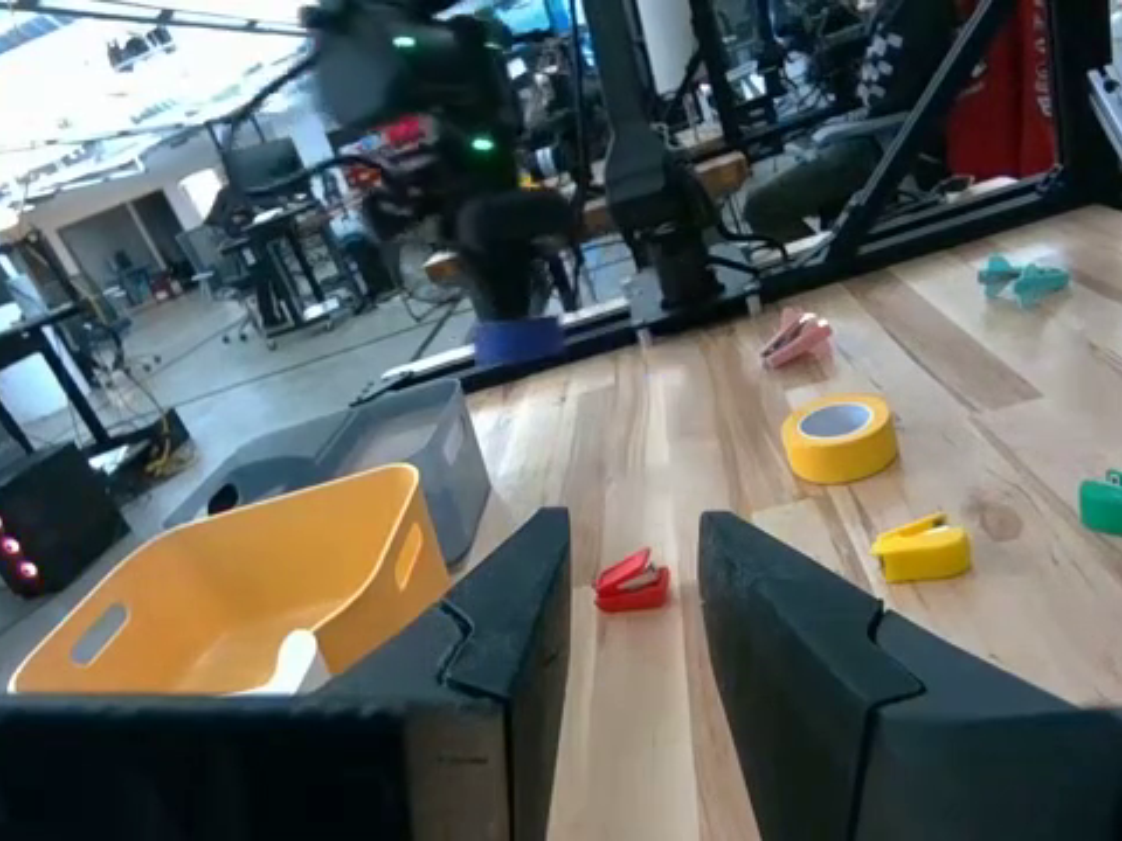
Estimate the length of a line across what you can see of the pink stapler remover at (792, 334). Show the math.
Real size ≈ 4.8 cm
Edge pixels: (766, 342), (827, 325)
Size in pixels = √((827 - 766)² + (342 - 325)²) = 63 px
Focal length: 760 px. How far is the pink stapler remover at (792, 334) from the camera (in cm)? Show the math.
Depth = focal length · real size / size in pixels = 760 · 4.8 / 63 = 57.9 cm
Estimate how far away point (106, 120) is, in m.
4.46
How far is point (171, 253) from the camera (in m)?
4.77
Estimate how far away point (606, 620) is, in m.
0.39
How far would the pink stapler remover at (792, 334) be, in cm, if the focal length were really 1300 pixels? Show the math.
Depth = focal length · real size / size in pixels = 1300 · 4.8 / 63 = 99.0 cm
